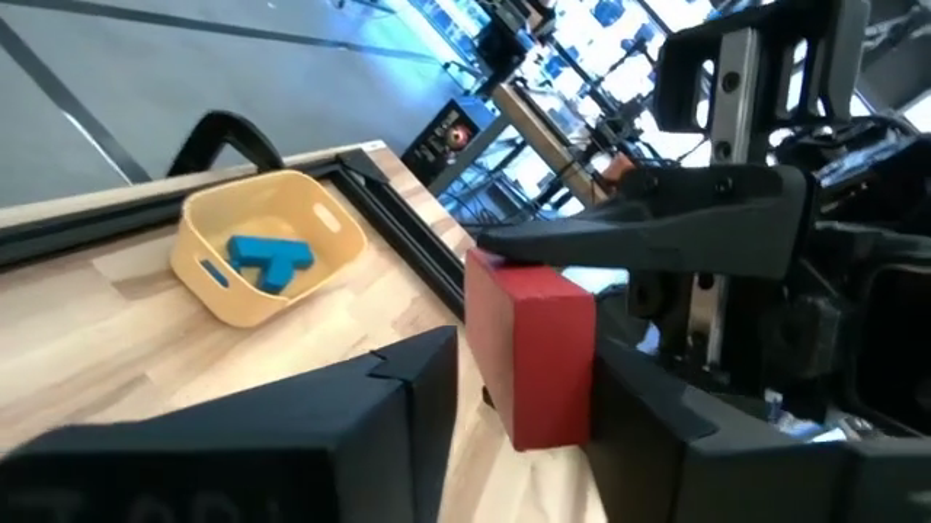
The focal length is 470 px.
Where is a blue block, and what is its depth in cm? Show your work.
Pixel: (253, 249)
Edge pixels: (229, 252), (310, 252)
Size in the image = 310 - 229 = 81 px
Actual size ≈ 7.4 cm
Depth = focal length × actual size / size in the image = 470 × 7.4 / 81 = 42.9 cm
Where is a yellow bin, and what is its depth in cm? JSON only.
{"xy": [277, 204], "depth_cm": 44.9}
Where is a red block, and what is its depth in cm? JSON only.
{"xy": [528, 307], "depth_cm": 8.4}
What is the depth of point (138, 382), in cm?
29.6
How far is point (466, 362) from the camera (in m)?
0.55
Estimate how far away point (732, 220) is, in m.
0.12
